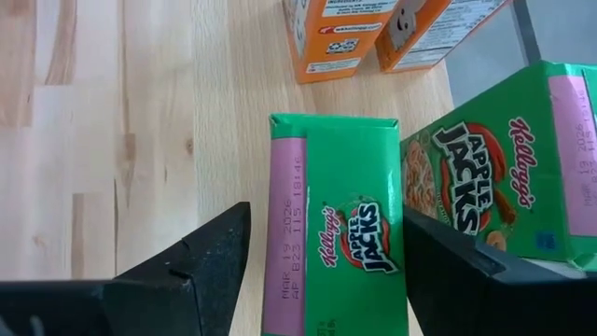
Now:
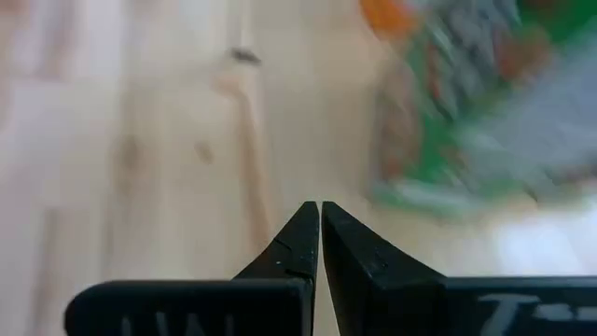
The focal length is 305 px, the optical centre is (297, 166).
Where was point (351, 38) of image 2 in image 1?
[274, 92]
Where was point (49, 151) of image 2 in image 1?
[69, 146]
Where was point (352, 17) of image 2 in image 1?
[280, 67]
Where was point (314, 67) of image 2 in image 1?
[237, 124]
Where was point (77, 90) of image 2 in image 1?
[85, 91]
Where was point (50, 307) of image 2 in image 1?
[82, 262]
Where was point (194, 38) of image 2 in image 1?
[181, 33]
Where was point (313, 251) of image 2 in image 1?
on the gripper
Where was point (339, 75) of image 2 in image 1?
[256, 130]
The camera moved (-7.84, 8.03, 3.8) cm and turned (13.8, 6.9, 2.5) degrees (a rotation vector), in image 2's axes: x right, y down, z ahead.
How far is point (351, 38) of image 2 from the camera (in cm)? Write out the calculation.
In image 1: (274, 92)
Lens distortion: small
Corrected for the turn = (274, 92) rotated by (-13.8, -6.9, -2.5) degrees = (236, 168)
Shift in y = 168 - 38 = 130 px
Pixels from centre = 168 - 166 = 2 px
Depth = (focal length · move down - pixels from centre · move ahead) / shift = (305 · 8.03 - 2 · 3.8) / 130 = (2449.15 - 7.6) / 130 = 2441.55 / 130 = 18.8 cm
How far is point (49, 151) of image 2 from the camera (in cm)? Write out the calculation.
In image 1: (69, 146)
Lens distortion: small
Corrected for the turn = (69, 146) rotated by (-13.8, -6.9, -2.5) degrees = (2, 234)
Shift in y = 234 - 151 = 83 px
Pixels from centre = 234 - 166 = 68 px
Depth = (focal length · move down - pixels from centre · move ahead) / shift = (305 · 8.03 - 68 · 3.8) / 83 = (2449.15 - 258.4) / 83 = 2190.75 / 83 = 26.4 cm
